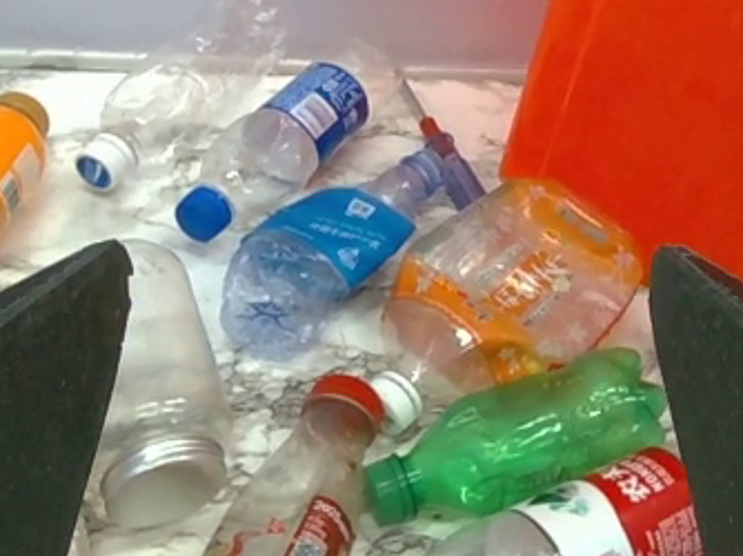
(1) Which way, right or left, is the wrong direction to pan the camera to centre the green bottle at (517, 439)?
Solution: Left
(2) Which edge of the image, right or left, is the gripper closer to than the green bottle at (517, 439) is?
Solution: Left
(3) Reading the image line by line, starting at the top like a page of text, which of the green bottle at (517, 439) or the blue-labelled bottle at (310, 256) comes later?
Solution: The green bottle
